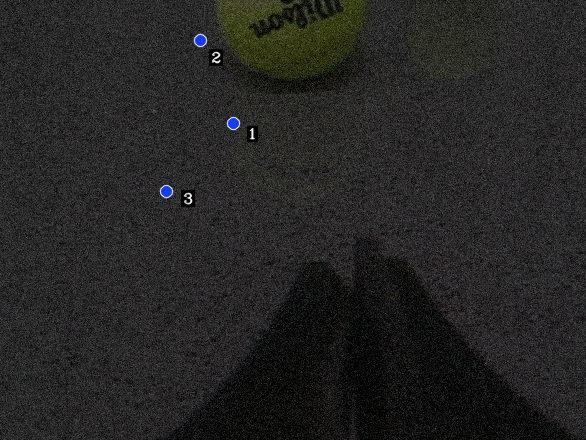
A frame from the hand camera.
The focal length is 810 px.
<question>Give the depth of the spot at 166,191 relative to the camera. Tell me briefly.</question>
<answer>Roughly 30.8 centimetres.</answer>
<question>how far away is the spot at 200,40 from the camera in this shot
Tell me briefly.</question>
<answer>Close to 44.8 centimetres.</answer>
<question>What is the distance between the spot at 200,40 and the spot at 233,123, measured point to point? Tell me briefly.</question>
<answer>I'd say 11.2 centimetres.</answer>
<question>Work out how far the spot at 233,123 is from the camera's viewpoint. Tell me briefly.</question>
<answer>That's 35.5 centimetres.</answer>
